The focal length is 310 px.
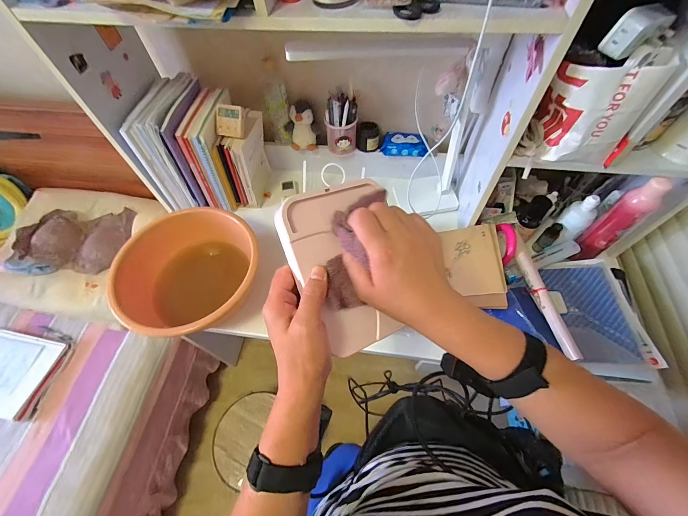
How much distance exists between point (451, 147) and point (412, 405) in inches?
23.62

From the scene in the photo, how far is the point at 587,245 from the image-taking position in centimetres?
70.4

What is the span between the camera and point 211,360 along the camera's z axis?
1.235 meters

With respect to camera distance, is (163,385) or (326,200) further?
(163,385)

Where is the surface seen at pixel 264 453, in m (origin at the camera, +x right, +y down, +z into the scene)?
(-0.073, 0.179, 0.281)

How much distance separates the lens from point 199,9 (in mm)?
405

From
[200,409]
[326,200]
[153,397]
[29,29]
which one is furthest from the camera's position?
[200,409]

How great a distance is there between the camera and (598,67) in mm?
429

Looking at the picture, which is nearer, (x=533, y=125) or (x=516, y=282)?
(x=533, y=125)

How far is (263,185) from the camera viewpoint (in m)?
0.911

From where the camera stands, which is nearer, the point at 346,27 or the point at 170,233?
the point at 346,27

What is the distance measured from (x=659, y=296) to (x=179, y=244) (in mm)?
1116

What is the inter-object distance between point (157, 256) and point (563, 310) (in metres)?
0.898

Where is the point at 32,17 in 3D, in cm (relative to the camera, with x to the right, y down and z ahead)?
(-49.7, -38.3, 48.8)

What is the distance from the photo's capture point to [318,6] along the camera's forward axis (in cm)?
44.0

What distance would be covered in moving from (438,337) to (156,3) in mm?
537

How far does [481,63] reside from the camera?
634 millimetres

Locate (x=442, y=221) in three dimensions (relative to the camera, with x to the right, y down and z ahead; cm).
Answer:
(29.2, -10.9, 91.2)

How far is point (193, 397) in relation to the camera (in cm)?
115.8

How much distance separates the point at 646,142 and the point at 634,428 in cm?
54.9

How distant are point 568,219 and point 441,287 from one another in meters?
0.616

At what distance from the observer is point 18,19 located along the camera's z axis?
47.7cm

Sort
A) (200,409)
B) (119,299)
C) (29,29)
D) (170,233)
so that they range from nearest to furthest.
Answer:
(29,29) < (119,299) < (170,233) < (200,409)
